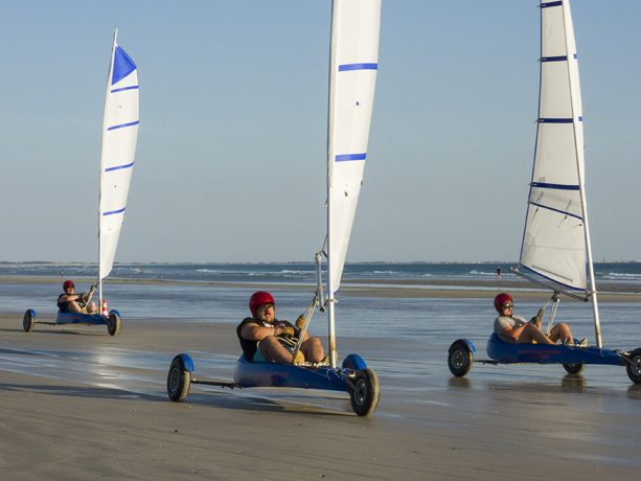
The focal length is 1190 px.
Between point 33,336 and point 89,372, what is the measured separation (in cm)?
890

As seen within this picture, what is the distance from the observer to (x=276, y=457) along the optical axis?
8790 mm

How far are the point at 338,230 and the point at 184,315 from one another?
21.7 m

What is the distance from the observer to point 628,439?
10.1 meters

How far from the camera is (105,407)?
11.8 metres

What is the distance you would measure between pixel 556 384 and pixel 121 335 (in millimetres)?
11994

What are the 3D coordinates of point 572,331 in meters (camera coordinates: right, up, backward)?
(5.22, -1.90, -24.57)

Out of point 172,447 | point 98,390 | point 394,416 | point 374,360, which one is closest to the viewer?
point 172,447

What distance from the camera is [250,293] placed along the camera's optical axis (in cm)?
5319

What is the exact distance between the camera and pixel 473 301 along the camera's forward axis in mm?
42774

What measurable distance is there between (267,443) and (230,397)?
3661 mm

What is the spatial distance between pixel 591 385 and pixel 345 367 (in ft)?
14.6

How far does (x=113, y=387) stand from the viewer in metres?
14.0

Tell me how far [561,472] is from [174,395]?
532cm

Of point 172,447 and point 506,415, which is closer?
point 172,447

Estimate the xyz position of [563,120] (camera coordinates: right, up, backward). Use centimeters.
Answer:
(384, 190, -1876)

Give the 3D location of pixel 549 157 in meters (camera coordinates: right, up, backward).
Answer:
(3.65, 1.33, -18.90)

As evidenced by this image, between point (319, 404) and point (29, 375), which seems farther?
point (29, 375)

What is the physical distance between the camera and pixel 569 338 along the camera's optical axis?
53.4ft

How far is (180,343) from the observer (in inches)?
871

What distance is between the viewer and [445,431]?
1043 centimetres

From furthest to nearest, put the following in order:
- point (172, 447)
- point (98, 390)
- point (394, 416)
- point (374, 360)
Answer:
point (374, 360) > point (98, 390) > point (394, 416) > point (172, 447)

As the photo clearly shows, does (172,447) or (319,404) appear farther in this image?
(319,404)
